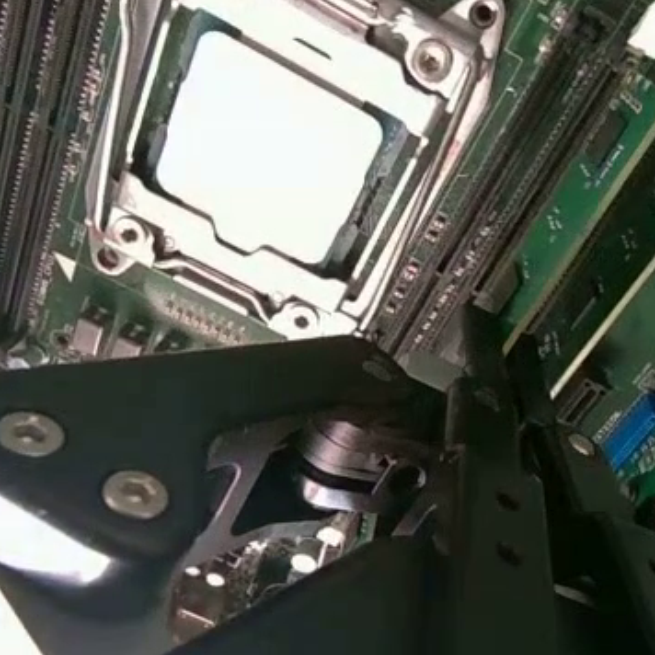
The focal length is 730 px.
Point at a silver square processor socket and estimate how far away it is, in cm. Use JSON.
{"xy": [278, 126], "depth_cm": 15.8}
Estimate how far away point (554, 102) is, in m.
0.16
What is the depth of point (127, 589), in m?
0.07
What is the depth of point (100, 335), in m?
0.19
